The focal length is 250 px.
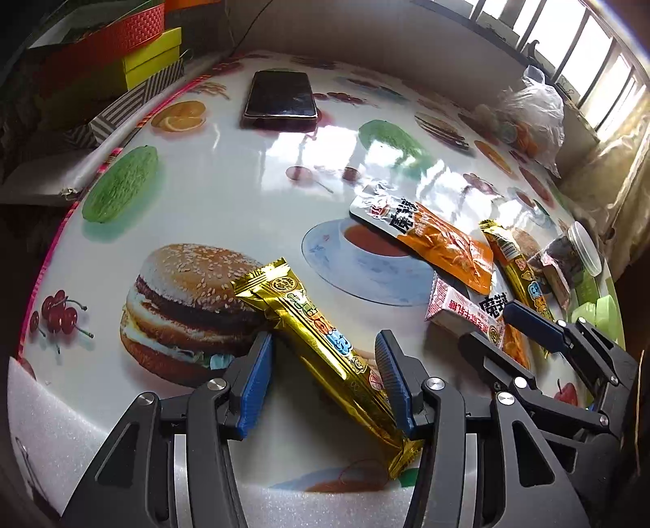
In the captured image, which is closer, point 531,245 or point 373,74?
point 531,245

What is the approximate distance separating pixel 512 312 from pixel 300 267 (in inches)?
5.95

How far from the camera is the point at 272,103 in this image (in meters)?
0.218

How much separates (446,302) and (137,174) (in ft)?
0.831

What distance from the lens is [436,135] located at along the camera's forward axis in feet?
0.911

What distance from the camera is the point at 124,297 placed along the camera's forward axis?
117 millimetres

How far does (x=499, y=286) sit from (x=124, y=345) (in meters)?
0.267

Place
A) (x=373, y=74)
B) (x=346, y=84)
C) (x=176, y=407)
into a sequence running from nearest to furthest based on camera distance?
(x=176, y=407), (x=346, y=84), (x=373, y=74)

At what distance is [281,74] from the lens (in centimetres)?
26.4

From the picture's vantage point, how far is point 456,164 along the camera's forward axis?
249 millimetres

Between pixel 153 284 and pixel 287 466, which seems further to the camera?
pixel 153 284

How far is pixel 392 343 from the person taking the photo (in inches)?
4.10

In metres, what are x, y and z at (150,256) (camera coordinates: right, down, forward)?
(-0.110, -0.010, 0.131)

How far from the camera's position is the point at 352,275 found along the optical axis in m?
0.153

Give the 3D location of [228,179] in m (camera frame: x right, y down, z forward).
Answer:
(-0.071, -0.071, 0.170)

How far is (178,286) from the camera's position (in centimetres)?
12.8

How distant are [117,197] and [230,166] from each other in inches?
3.94

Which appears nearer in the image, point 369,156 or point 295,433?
point 295,433

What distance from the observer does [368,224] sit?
173mm

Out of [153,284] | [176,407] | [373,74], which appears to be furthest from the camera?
[373,74]

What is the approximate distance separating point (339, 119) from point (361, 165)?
84 mm

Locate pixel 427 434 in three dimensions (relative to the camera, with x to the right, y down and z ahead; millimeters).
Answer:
(34, 52, 63)

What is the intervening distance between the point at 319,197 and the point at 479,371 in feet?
0.515
